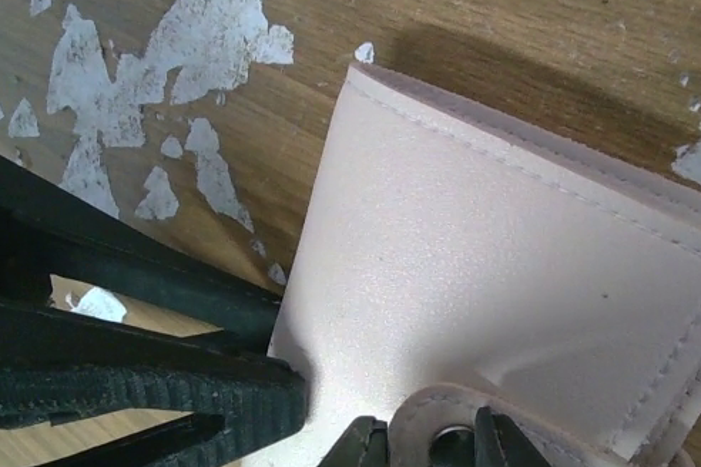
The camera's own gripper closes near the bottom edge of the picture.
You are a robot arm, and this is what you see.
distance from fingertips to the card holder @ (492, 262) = 3.4 centimetres
